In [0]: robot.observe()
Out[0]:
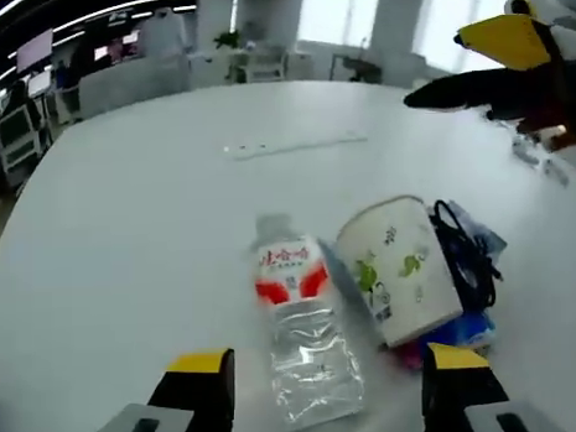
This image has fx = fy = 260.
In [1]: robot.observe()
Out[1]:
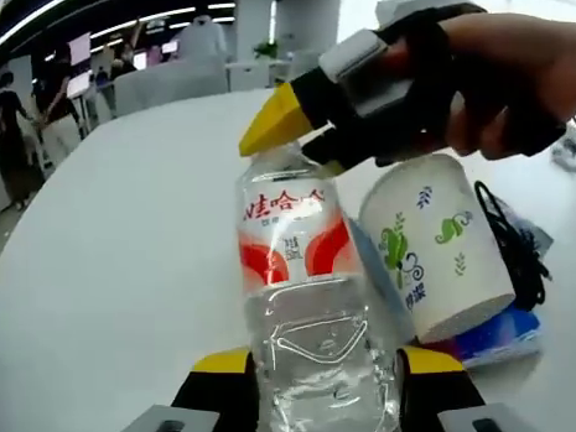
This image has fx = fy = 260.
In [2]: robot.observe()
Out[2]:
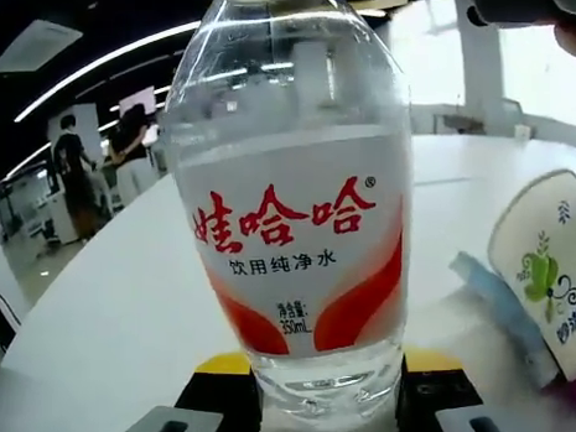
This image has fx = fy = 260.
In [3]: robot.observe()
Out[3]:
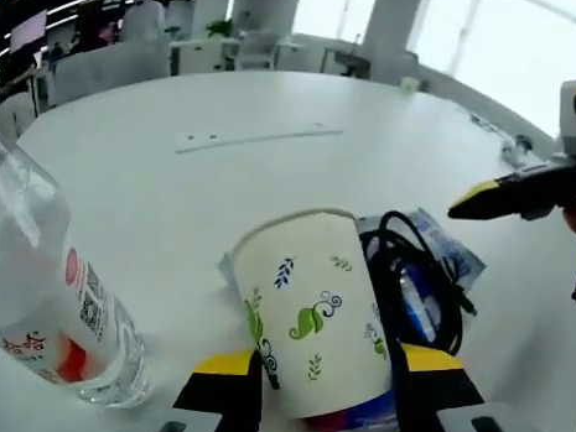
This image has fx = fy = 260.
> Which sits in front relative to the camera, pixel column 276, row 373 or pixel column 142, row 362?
pixel column 276, row 373
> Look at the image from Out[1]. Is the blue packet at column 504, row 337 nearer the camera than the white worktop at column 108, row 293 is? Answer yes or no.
yes
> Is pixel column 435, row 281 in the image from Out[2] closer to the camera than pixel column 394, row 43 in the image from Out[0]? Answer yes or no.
yes
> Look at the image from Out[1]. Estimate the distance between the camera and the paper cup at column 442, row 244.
~96 millimeters
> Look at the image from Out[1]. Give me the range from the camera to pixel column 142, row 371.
~120 millimeters
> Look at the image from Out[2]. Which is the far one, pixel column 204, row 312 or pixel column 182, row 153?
pixel column 204, row 312
